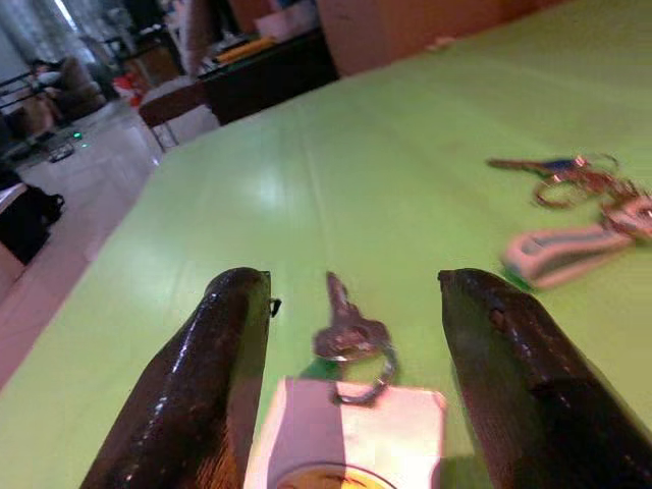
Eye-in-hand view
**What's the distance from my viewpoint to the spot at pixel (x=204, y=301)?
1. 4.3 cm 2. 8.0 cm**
2. 8.0 cm

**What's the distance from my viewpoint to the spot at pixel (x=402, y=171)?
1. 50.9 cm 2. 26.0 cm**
2. 26.0 cm

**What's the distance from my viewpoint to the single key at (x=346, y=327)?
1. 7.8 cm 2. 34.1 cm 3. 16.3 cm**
3. 16.3 cm

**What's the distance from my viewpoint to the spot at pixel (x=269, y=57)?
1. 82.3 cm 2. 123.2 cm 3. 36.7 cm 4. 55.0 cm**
1. 82.3 cm

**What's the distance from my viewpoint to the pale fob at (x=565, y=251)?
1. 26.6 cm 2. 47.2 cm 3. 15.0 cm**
3. 15.0 cm

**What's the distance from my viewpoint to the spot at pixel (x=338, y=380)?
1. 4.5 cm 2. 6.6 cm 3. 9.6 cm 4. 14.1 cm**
4. 14.1 cm

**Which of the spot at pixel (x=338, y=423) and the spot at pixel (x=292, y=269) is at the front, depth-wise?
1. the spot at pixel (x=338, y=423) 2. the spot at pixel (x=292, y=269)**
1. the spot at pixel (x=338, y=423)

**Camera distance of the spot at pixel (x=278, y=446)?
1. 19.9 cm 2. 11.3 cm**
2. 11.3 cm

